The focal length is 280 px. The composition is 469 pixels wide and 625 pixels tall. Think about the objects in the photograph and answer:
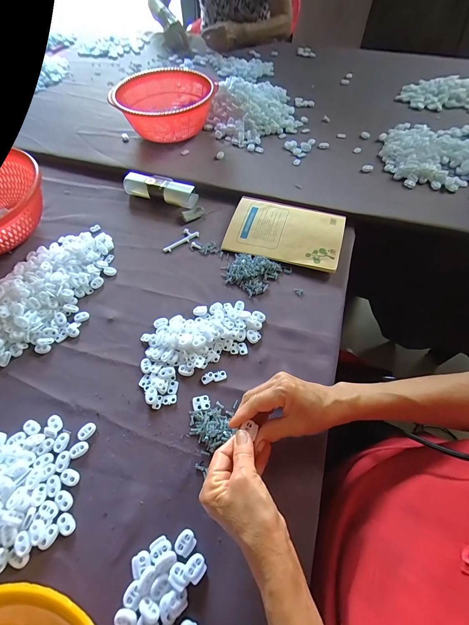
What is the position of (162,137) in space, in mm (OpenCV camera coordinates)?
(-178, -432, 683)

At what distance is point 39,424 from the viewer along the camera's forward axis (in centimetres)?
36.6

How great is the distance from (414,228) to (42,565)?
744 millimetres

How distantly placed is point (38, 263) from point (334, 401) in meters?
0.53

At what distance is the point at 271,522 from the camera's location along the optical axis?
0.753 feet

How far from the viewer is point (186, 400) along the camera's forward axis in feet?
1.24

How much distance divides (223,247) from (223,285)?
3.44 inches

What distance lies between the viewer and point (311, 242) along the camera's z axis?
499 mm

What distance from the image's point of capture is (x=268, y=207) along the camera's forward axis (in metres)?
0.56

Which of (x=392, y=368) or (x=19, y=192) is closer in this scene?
(x=19, y=192)

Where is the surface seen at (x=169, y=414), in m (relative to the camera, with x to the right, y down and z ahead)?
(-0.086, 0.136, 0.369)

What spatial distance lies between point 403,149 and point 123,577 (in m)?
0.88

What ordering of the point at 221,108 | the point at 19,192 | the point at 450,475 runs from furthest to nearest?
1. the point at 221,108
2. the point at 19,192
3. the point at 450,475

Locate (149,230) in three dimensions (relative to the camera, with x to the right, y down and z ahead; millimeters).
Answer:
(-172, -165, 561)

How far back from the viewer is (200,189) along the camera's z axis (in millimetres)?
600

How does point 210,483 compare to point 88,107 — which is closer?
point 210,483

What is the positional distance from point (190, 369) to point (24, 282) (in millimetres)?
325

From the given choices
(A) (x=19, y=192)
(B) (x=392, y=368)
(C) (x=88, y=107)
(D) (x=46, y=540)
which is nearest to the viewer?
(D) (x=46, y=540)

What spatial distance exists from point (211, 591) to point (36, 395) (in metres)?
0.32

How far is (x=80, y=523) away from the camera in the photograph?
0.31m

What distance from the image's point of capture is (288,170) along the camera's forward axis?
2.035 feet

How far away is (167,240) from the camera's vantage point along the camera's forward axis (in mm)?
541
